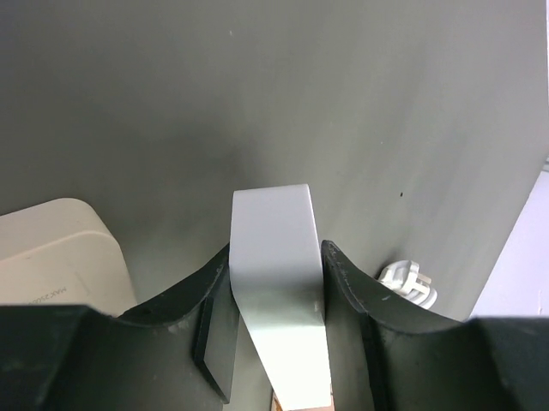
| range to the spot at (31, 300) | 3.6 in |
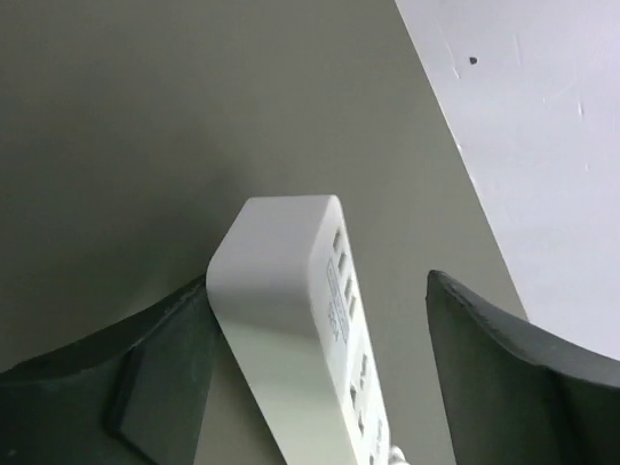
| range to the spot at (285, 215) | 5.4 in |
